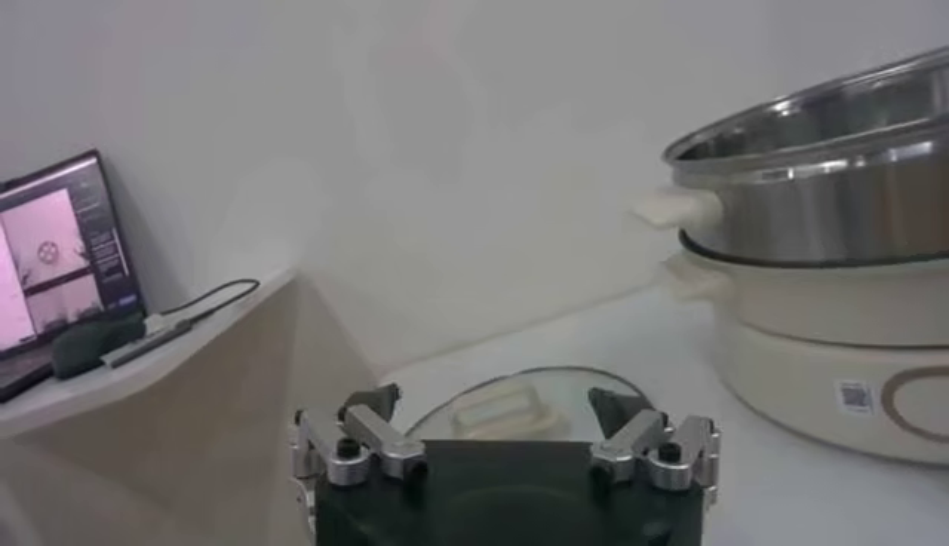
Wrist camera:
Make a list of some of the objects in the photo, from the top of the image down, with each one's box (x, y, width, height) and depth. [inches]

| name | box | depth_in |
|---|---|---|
| cream electric pot | [635, 47, 314, 416] | 11.1 |
| laptop | [0, 150, 145, 254] | 28.6 |
| glass pot lid | [406, 366, 236, 76] | 17.6 |

